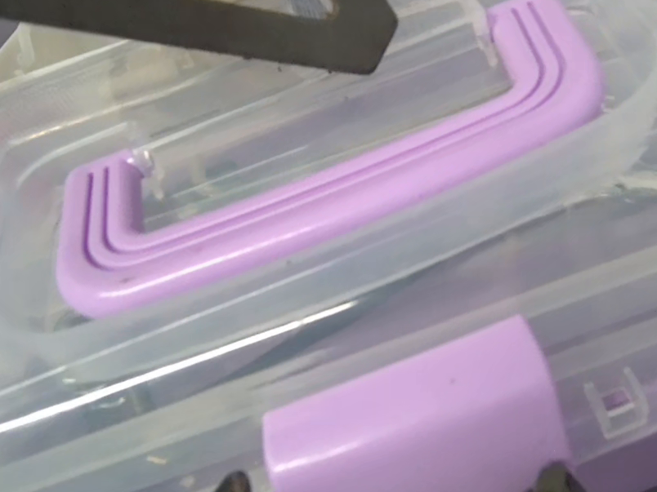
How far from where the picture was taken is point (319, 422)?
0.096 metres

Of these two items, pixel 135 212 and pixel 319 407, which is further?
pixel 135 212

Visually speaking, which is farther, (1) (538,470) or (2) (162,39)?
(2) (162,39)

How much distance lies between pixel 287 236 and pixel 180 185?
0.048 metres

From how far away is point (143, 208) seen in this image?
13.9cm

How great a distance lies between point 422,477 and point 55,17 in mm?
100

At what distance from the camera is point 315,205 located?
0.113 meters

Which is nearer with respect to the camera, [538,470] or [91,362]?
[538,470]

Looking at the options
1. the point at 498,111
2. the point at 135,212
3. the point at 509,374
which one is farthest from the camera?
the point at 135,212

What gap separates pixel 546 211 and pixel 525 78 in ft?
0.090

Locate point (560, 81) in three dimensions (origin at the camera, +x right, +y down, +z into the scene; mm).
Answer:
(50, -33, 111)

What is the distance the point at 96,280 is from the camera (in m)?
0.120

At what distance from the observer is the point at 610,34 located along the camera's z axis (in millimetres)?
122

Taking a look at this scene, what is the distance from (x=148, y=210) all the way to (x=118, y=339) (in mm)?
33

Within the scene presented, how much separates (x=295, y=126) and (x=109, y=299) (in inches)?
2.58

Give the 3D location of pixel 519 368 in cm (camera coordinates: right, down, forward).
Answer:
(3.2, 1.8, 8.9)

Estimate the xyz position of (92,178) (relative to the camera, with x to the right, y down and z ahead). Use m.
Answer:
(-0.057, -0.016, 0.141)

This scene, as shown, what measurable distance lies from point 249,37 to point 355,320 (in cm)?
6.2

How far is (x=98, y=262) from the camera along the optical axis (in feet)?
0.404

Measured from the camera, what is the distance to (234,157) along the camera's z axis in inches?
6.05

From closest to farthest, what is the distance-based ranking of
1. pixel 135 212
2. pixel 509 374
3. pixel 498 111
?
pixel 509 374
pixel 498 111
pixel 135 212

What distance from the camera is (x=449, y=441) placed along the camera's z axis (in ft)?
0.297

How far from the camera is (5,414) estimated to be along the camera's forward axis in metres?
0.127
